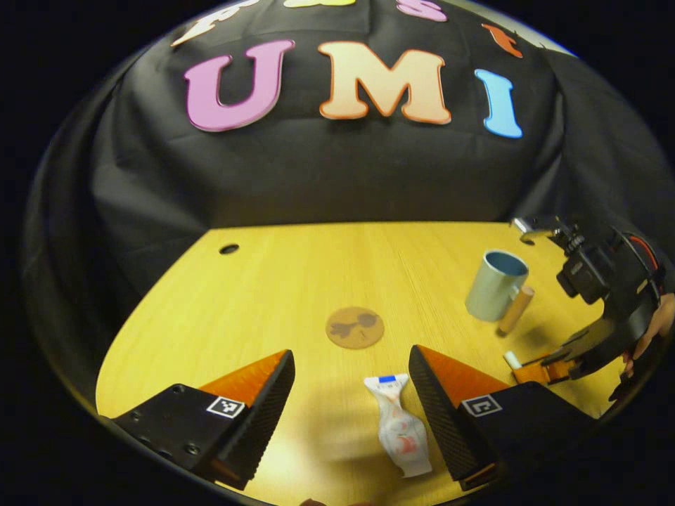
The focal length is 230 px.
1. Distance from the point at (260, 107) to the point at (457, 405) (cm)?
Roughly 63.6 cm.
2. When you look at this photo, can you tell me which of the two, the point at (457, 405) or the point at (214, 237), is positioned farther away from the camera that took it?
My answer is the point at (214, 237).
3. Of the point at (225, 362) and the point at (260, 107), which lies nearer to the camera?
Looks like the point at (225, 362).
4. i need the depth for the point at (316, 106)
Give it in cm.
I'd say 43.6 cm.
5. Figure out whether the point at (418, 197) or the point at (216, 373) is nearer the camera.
That's the point at (216, 373).
